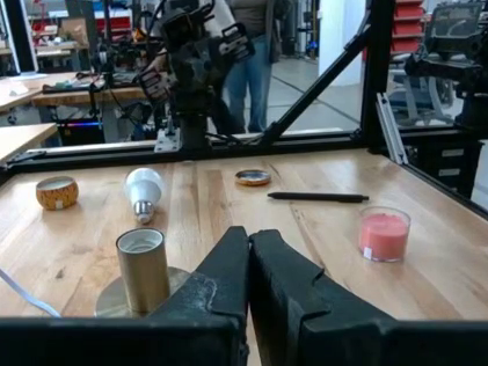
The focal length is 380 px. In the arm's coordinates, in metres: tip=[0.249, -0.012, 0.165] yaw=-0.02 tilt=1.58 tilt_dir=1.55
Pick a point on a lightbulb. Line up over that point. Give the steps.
Lightbulb: pixel (145, 183)
Where the gripper would land: below the image
Offset right in the image ≈ -0.119 m
Offset up in the image ≈ 0.396 m
Image right, in the arm's axes = (cos(yaw), sin(yaw)) = (cos(-0.02), sin(-0.02)) = (1.000, -0.020)
Image up, in the arm's axes = (-sin(yaw), cos(yaw)) = (0.020, 1.000)
Move = offset right × image right + offset up × image up = -0.119 × (1.000, -0.020) + 0.396 × (0.020, 1.000) = (-0.111, 0.398) m
New position = tip + move = (0.249, -0.012) + (-0.111, 0.398) = (0.138, 0.386) m
Distance to move = √((-0.111)² + 0.398²) = 0.413 m
Already lined up (within 0.02 m)? 0.413 ≥ 0.02, so no
